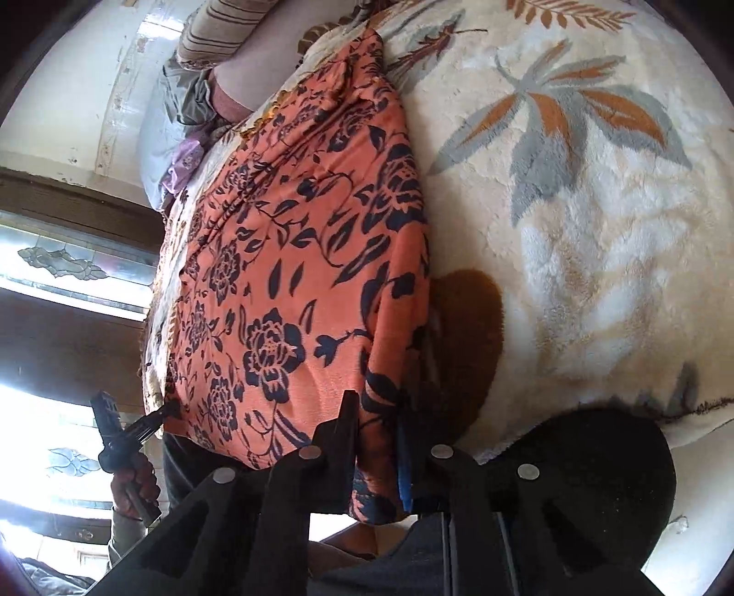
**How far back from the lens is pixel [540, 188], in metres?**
0.104

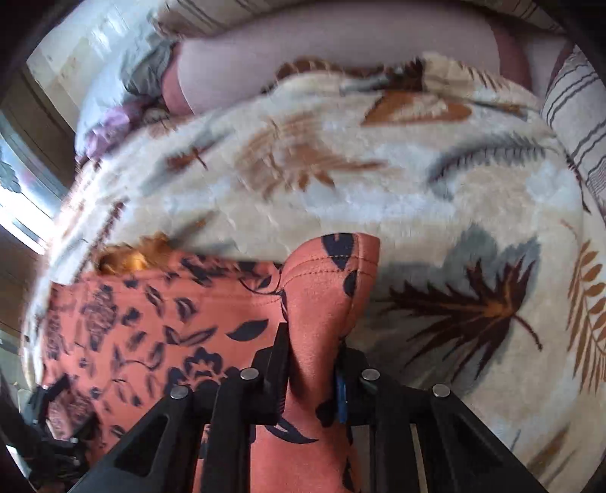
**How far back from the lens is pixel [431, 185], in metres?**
0.163

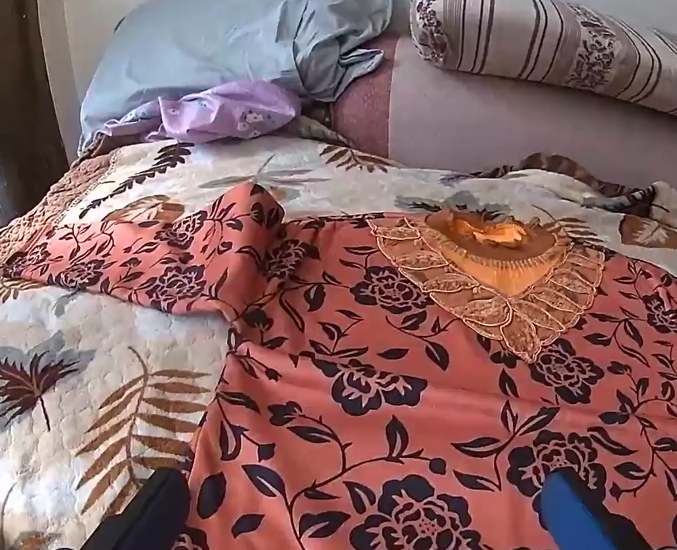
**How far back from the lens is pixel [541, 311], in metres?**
0.367

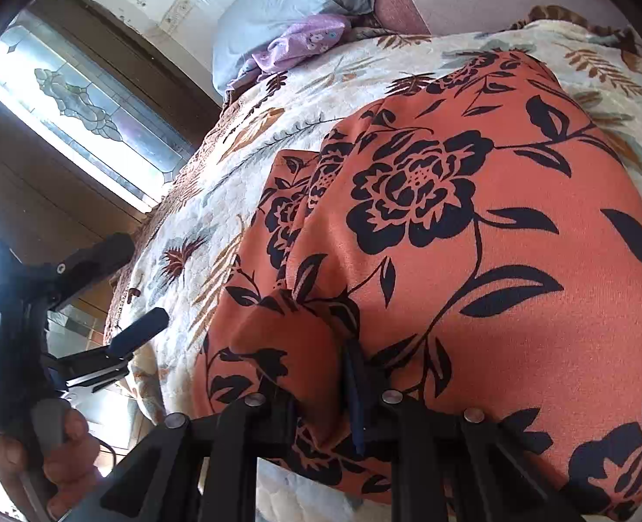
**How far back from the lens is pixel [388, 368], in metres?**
0.091

